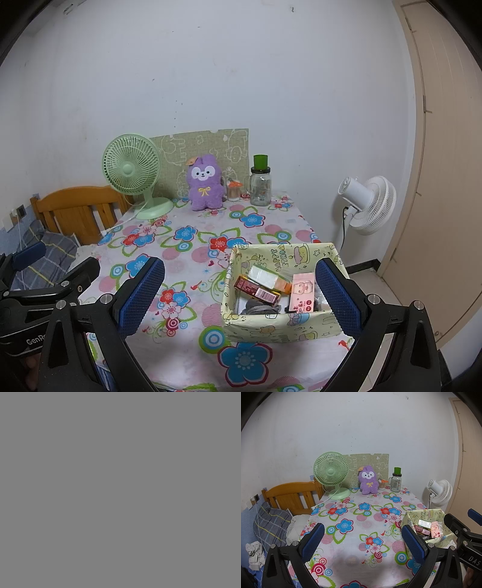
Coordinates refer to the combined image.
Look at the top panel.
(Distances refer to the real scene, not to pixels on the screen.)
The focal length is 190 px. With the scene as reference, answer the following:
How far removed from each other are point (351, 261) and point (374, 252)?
21.9 centimetres

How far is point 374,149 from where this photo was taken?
29.94 inches

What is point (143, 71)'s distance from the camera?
21.44 inches

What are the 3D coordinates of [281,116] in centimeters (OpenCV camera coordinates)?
(17.2, -37.0, 68.9)

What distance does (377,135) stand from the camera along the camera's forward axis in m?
0.73

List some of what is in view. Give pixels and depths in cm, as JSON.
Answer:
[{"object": "box", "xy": [280, 327], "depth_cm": 19.8}]

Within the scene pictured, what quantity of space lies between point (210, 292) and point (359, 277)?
1.32 m

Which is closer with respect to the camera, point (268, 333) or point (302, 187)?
point (268, 333)

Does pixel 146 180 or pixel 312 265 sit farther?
pixel 146 180

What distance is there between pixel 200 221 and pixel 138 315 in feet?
1.80

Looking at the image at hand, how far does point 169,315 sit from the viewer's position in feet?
0.97

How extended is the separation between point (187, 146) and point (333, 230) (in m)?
0.87

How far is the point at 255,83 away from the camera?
624 mm

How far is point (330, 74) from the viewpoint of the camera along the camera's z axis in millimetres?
602

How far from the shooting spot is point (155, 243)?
505mm

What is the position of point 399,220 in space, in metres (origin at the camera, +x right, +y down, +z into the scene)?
(1.091, 0.097, 0.920)

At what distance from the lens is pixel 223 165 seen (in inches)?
30.10
